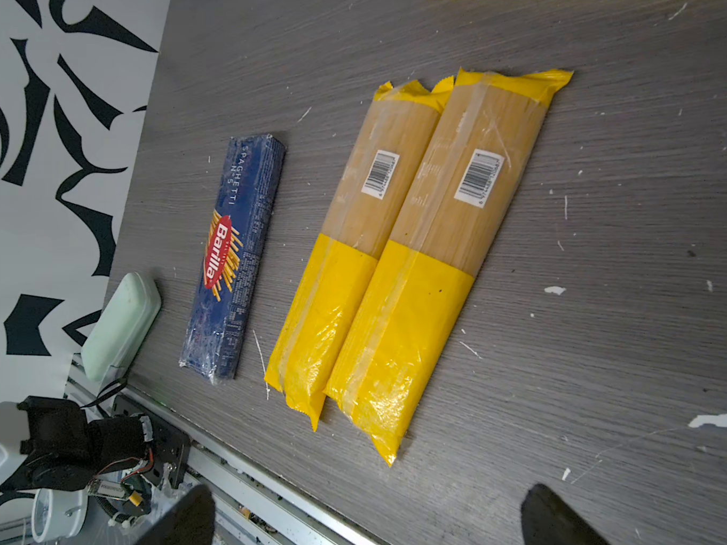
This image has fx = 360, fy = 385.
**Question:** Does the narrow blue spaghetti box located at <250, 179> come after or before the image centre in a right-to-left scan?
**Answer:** After

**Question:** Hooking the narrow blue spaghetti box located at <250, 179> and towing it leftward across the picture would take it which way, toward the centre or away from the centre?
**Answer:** Away from the centre

